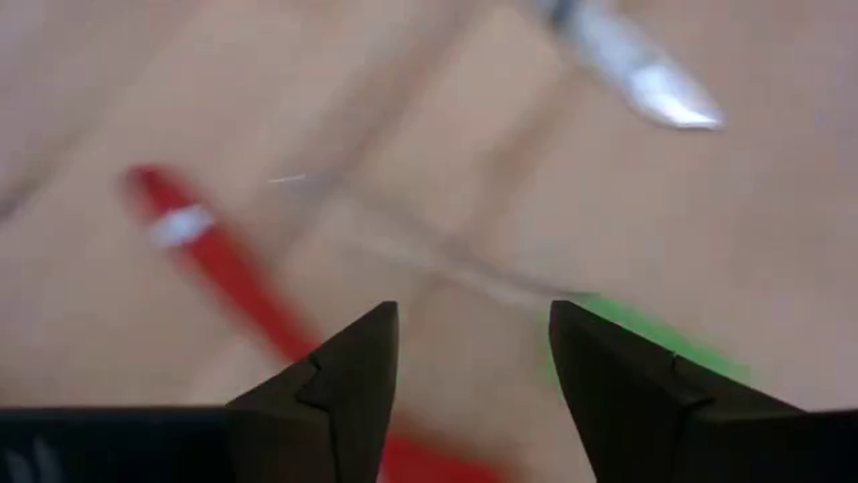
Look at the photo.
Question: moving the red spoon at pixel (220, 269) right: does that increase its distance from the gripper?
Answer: no

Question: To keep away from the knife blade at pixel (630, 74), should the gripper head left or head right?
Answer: left

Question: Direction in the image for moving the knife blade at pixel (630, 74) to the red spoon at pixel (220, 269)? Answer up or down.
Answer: down

